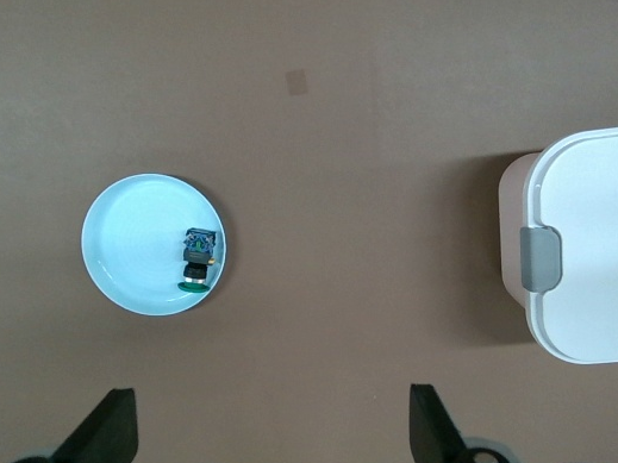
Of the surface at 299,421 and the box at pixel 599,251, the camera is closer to the box at pixel 599,251.
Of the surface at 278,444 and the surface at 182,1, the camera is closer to the surface at 182,1.
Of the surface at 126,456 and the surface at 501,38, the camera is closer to the surface at 126,456.
